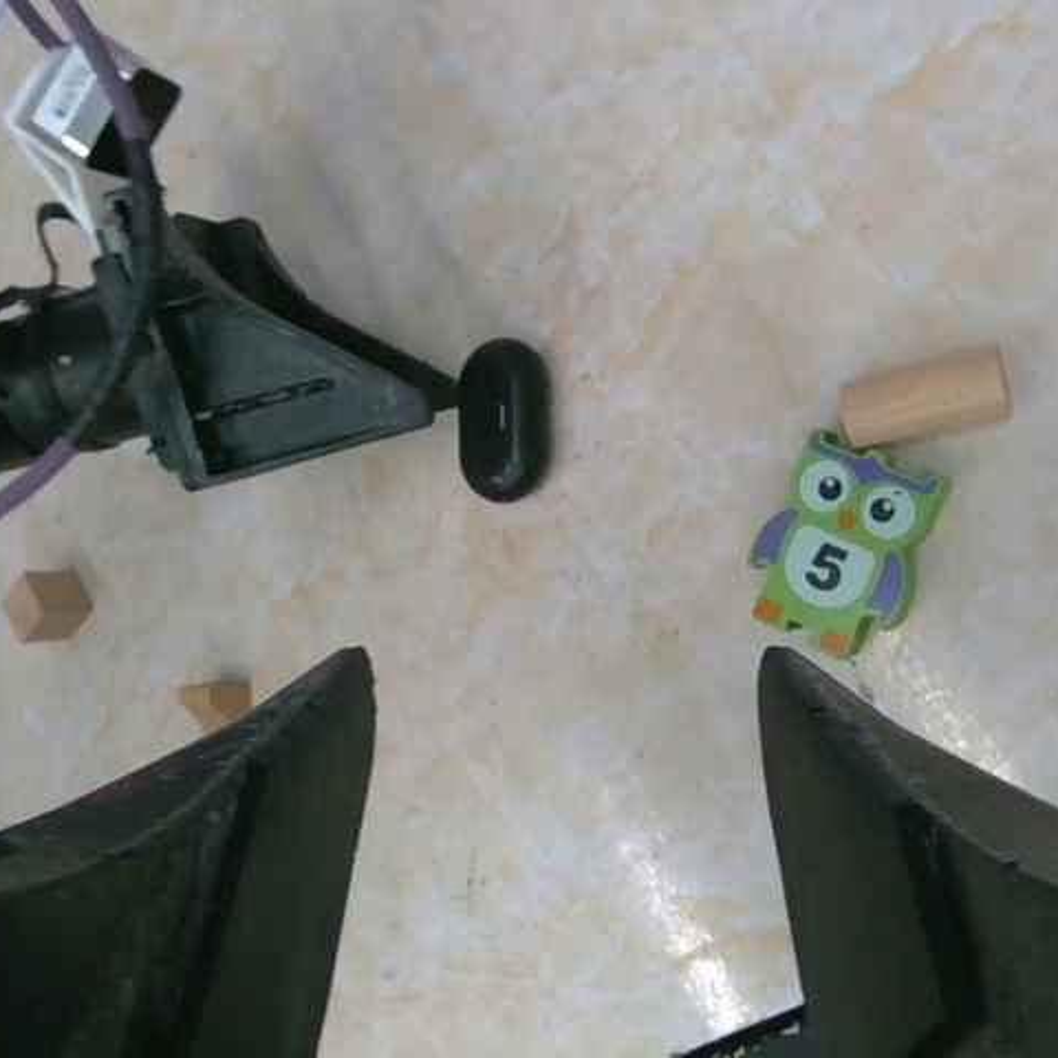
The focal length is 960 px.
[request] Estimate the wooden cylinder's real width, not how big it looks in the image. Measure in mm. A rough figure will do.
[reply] 23 millimetres
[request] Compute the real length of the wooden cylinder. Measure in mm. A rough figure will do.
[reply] 51 millimetres
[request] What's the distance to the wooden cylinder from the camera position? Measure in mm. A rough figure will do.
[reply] 305 millimetres
